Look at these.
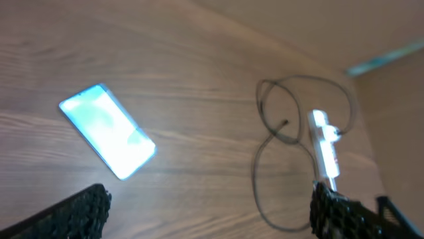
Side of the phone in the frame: left.
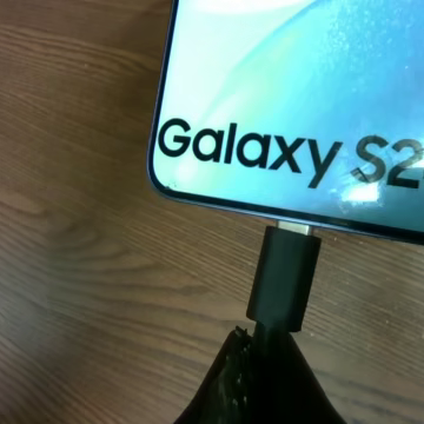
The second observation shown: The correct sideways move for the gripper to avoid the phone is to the left.
